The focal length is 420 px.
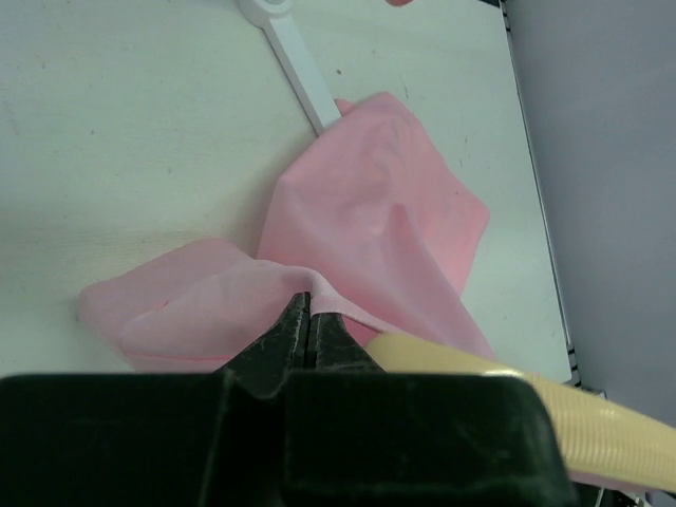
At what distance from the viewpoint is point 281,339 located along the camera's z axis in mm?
100

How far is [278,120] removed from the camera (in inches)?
18.13

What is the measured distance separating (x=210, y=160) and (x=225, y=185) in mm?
29

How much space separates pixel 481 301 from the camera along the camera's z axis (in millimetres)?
601

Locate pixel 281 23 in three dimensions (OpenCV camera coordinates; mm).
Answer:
(-53, -257, 452)

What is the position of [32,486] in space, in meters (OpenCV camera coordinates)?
(-0.022, 0.017, 0.030)

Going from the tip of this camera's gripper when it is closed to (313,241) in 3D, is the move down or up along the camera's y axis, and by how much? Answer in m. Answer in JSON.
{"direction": "up", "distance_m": 0.032}

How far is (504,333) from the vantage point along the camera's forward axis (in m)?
0.62

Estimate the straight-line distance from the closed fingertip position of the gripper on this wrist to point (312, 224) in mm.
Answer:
266

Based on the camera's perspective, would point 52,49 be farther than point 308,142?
No

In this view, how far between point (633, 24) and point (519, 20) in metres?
0.20

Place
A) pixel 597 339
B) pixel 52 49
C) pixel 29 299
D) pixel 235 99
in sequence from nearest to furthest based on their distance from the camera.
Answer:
pixel 29 299, pixel 52 49, pixel 235 99, pixel 597 339

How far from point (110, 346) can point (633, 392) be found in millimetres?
799

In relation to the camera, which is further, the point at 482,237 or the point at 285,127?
the point at 482,237

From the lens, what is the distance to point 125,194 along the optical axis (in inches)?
14.47

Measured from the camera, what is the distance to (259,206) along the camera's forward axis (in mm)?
435

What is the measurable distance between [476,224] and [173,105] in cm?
43.0

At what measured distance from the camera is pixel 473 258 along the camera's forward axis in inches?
23.63

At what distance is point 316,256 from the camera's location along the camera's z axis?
40.5 centimetres

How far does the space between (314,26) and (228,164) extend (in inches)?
8.70

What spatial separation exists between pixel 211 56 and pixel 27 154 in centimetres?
20.0

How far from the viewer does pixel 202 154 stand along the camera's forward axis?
0.41 meters

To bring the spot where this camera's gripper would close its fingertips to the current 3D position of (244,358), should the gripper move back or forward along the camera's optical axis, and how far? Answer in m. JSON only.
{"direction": "back", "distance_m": 0.061}

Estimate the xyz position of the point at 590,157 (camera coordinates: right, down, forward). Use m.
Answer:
(0.448, -0.171, 0.704)

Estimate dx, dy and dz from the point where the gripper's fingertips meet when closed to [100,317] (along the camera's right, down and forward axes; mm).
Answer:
(-180, 32, 183)

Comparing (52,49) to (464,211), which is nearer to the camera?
(52,49)

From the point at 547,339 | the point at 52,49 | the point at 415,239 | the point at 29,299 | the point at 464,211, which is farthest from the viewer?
the point at 547,339
